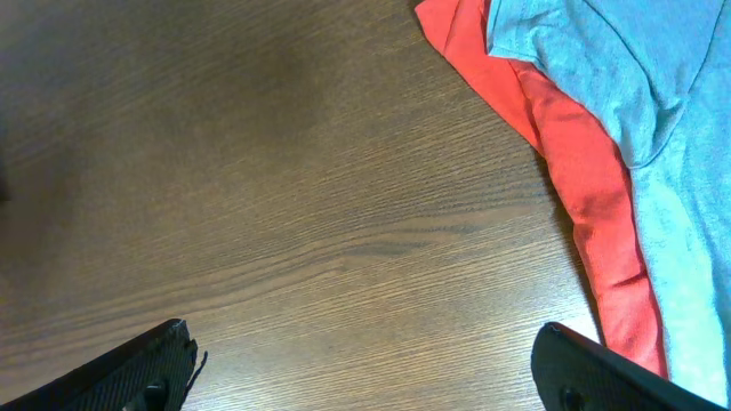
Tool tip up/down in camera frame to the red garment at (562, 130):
Up.
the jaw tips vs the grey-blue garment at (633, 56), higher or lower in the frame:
Lower.
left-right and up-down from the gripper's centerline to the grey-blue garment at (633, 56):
6.0 in to the right, 2.4 in up.
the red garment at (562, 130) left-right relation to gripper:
Right.
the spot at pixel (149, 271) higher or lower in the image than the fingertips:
Higher.
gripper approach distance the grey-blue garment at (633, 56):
6.0 in.
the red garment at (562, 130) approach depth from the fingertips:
6.0 in.
